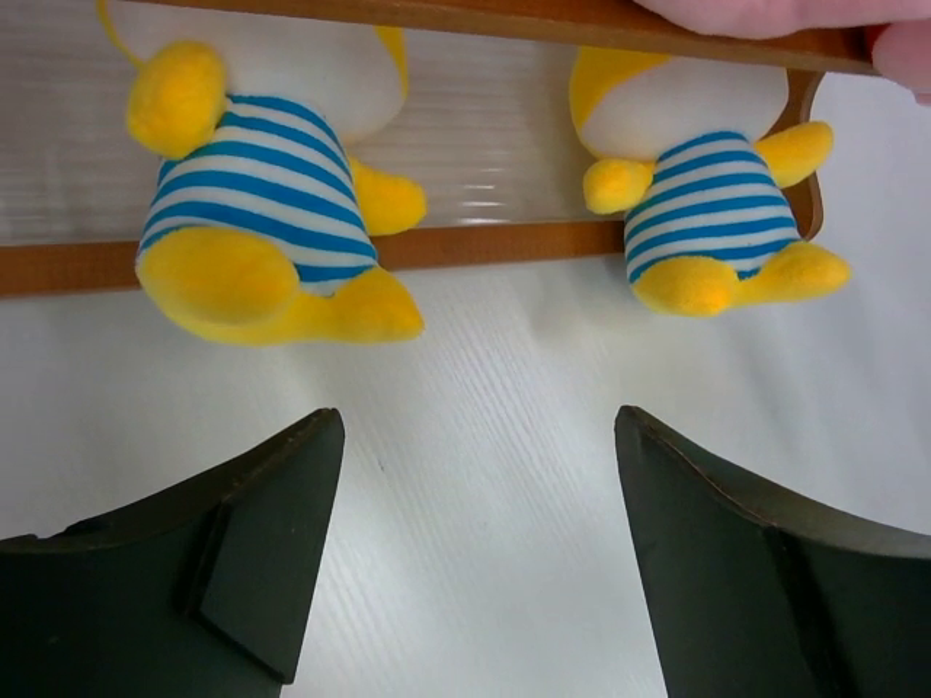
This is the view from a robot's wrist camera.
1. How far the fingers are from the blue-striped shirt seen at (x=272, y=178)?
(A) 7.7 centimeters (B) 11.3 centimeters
B
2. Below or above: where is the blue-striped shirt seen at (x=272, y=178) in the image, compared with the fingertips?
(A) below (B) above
B
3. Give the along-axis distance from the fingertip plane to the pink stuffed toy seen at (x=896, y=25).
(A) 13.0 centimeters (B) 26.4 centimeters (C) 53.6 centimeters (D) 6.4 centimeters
A
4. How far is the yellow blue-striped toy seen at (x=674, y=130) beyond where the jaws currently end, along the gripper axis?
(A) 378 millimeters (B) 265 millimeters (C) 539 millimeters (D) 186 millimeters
D
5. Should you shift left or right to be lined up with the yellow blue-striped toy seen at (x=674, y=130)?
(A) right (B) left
A
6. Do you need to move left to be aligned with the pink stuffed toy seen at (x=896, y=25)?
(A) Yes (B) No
B
